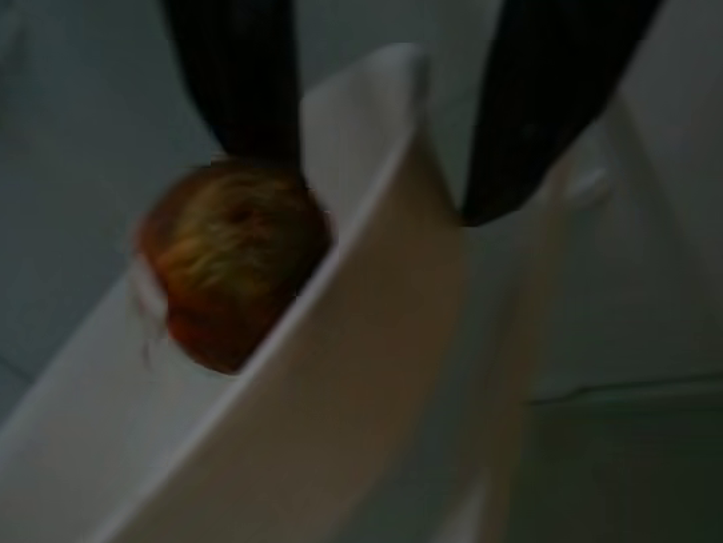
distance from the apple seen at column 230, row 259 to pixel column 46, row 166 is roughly 333 millimeters
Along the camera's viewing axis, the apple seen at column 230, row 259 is 76 millimeters out.
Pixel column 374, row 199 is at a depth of 74 millimeters.
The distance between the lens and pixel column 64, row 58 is 294 millimeters.
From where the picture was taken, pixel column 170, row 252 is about 80 millimeters away.
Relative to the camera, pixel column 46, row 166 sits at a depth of 341 millimeters.
